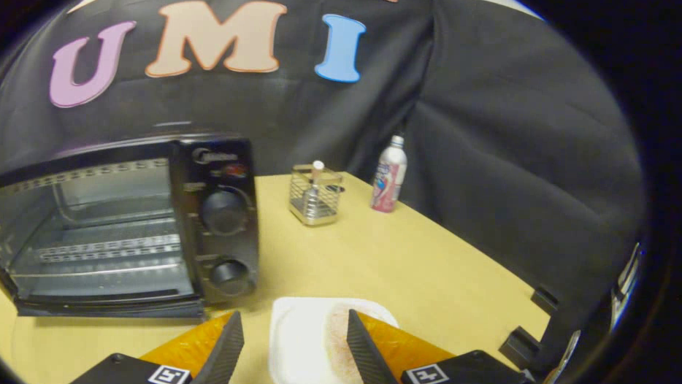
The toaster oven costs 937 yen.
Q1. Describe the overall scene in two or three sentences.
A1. A yellowish tabletop stands in front of black fabric, with large colourful letters hanging on it. A black toaster oven is on the left, with a small wire basket and a pink and white bottle further back. In the foreground, a gripper with orange and black fingers is over a white plate holding something flat and round.

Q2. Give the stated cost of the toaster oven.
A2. 937 yen

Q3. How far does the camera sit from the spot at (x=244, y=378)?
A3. 13.2 cm.

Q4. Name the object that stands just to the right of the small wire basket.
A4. A pink and white bottle

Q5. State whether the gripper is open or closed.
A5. Open

